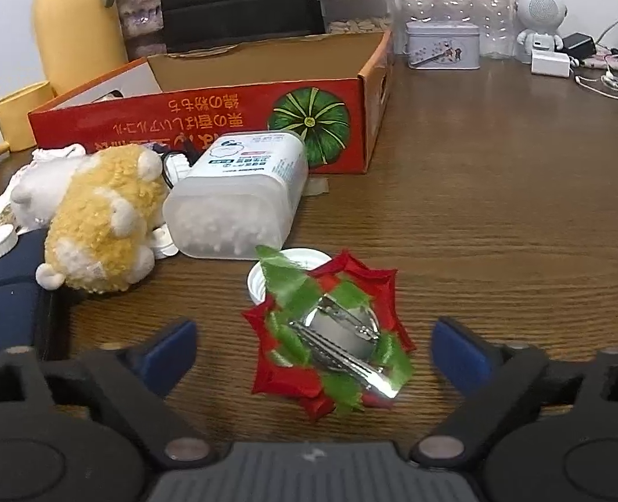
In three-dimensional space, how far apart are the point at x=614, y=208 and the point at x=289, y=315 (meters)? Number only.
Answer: 0.233
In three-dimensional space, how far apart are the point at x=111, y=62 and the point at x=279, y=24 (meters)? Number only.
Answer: 0.264
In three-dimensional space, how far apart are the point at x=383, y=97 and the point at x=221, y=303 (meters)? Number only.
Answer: 0.268
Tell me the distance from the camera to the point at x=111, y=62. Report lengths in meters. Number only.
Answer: 0.563
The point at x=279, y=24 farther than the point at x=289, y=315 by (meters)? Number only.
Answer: 0.448
